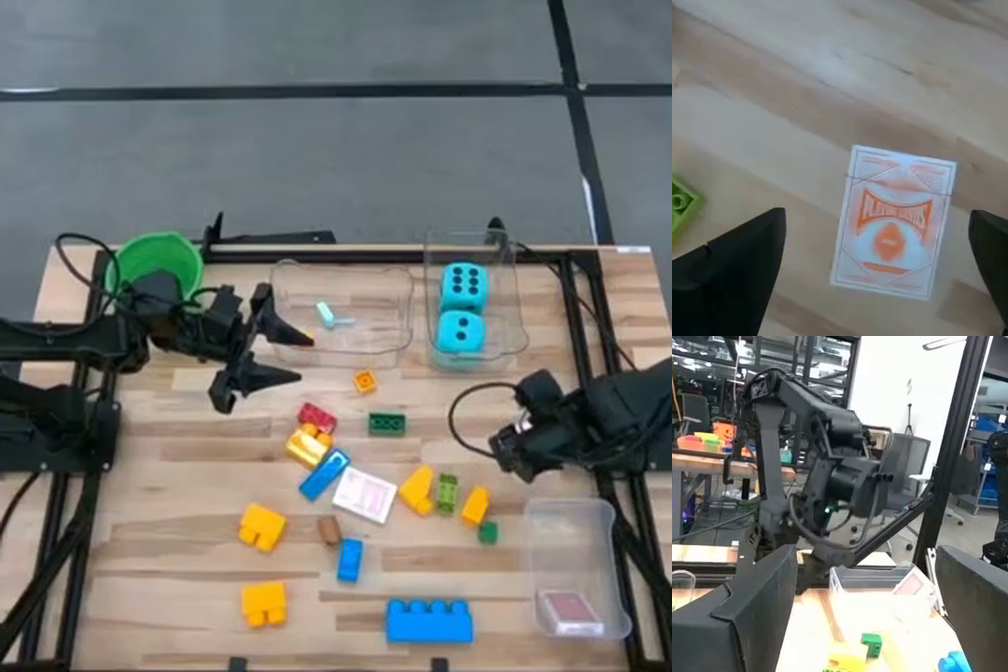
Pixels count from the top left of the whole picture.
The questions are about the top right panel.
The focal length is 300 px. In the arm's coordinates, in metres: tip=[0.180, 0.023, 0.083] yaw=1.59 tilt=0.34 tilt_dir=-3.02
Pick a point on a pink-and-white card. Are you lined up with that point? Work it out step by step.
Pink-and-white card: pixel (896, 219)
Going straight down, the gripper lands at: (871, 192)
Gap right in the picture ≈ 0.017 m
Gap up in the picture ≈ -0.019 m
Picture right, in the arm's axes = (cos(yaw), sin(yaw)) = (cos(1.59), sin(1.59)) = (-0.019, 1.000)
Picture up, in the arm's axes = (-sin(yaw), cos(yaw)) = (-1.000, -0.019)
Move = gap right × picture right + gap up × picture up = 0.017 × (-0.019, 1.000) + (-0.019) × (-1.000, -0.019) = (0.019, 0.017) m
Target = tip + move = (0.180, 0.023) + (0.019, 0.017) = (0.199, 0.040) m
Length of the move = √(0.019² + 0.017²) = 0.025 m
Lined up (within 0.02 m)? 0.025 ≥ 0.02, so no
